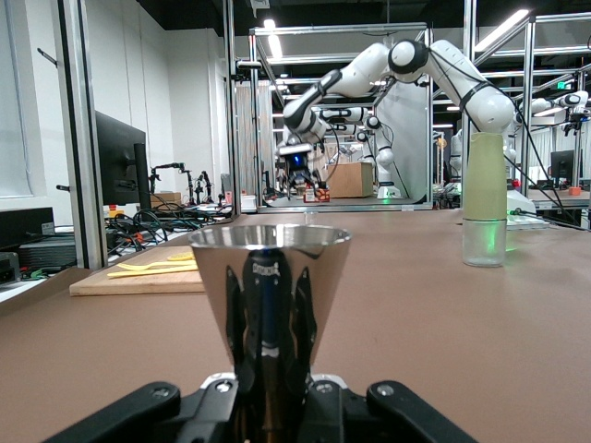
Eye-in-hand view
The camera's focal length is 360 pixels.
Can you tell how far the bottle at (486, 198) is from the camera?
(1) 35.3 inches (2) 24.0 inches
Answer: 2
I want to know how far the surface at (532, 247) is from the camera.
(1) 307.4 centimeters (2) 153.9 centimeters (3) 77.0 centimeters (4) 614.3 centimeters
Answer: 3
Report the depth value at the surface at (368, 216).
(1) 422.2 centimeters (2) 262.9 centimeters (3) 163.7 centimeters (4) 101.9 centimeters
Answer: 3
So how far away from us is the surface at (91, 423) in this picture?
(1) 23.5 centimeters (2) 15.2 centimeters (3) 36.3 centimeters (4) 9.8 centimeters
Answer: 4
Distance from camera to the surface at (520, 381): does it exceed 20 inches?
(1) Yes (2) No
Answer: 2
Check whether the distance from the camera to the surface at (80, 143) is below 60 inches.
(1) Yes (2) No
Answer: 1
